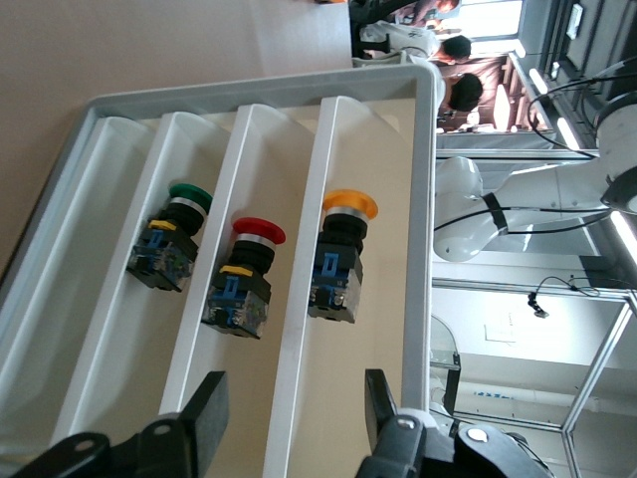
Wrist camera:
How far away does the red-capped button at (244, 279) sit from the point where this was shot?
24.5 centimetres
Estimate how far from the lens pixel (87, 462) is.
9.9 centimetres
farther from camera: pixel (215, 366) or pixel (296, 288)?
Pixel (215, 366)
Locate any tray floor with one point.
(390, 148)
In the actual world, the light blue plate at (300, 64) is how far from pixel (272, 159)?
I can't tell, because I don't see any light blue plate.
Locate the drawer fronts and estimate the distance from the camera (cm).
I can't spot any drawer fronts.
